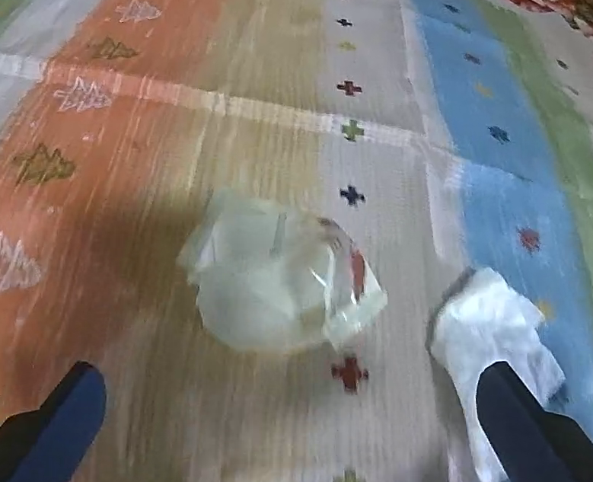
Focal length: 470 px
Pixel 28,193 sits 240 mm from the camera.
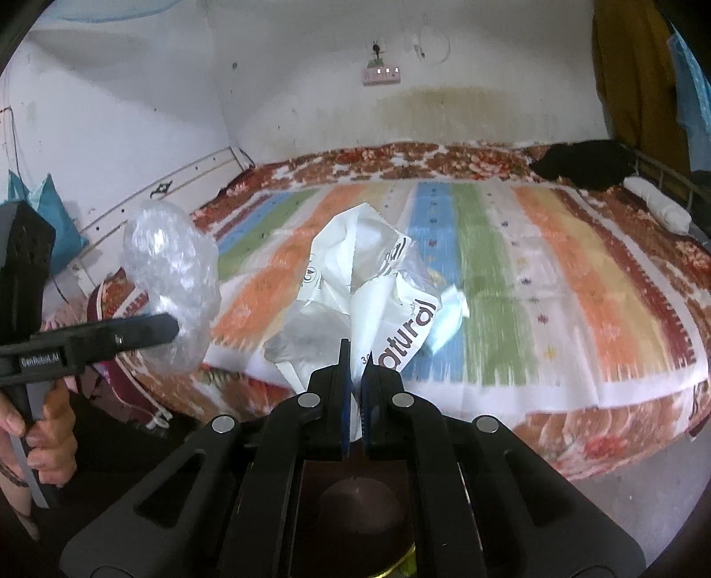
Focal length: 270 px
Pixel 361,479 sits 457 mm from the camera.
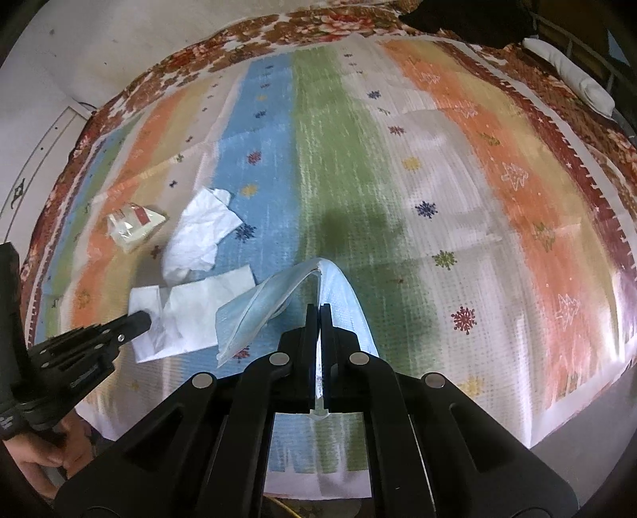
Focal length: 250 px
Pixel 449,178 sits 236 mm from the camera.
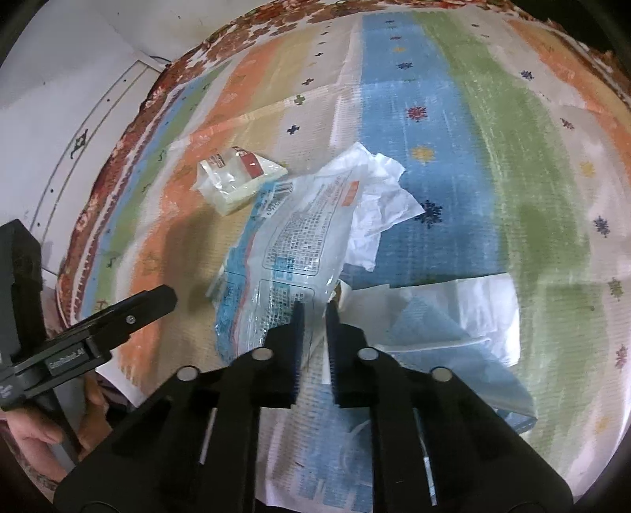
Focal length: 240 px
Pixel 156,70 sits 815 mm from the camera.
